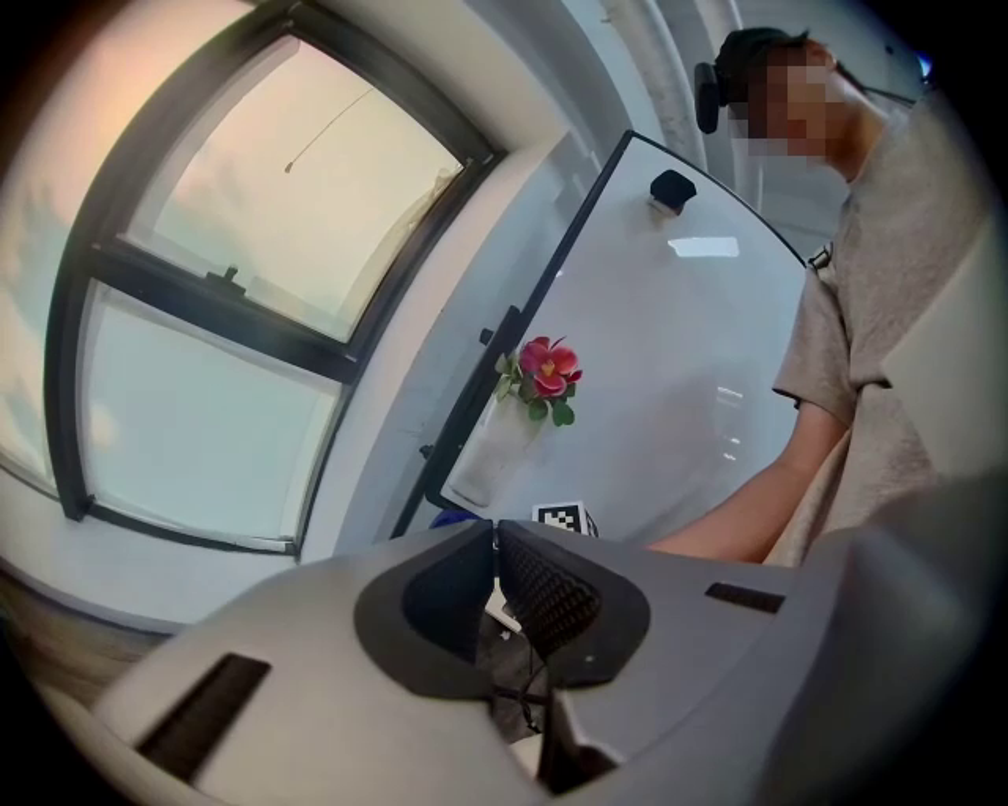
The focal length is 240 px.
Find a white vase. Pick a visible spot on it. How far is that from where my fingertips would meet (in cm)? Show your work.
Where the fingertips would meet: pixel (520, 513), depth ≈ 11.0 cm
White vase: pixel (498, 443), depth ≈ 28.3 cm
Forward = object depth - fingertip depth = 28.3 - 11.0 = 17.3 cm
Right of the fingertips ≈ -1.5 cm
Down from the fingertips ≈ -0.6 cm
Total distance = √(forward² + right² + down²) = √(17.3² + (-1.5)² + (-0.6)²) = 17.4 cm
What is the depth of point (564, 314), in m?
0.342
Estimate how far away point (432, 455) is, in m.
0.341
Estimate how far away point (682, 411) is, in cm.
33.6
